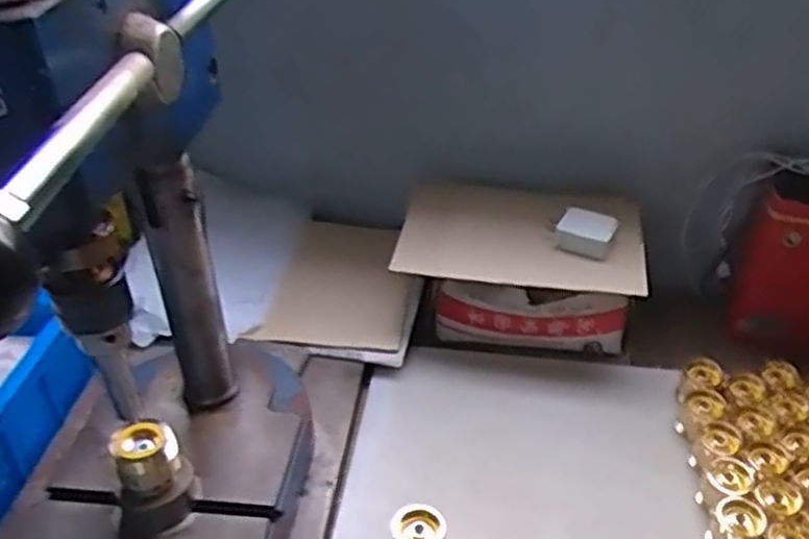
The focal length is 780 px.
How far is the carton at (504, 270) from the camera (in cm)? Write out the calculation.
Edge pixels: (389, 260), (647, 281)
Actual size ≈ 28.2 cm
Apparent size = √((647 - 389)² + (281 - 260)²) = 259 px
Distance from the camera = focal length × actual size / apparent size = 780 × 28.2 / 259 = 84.9 cm
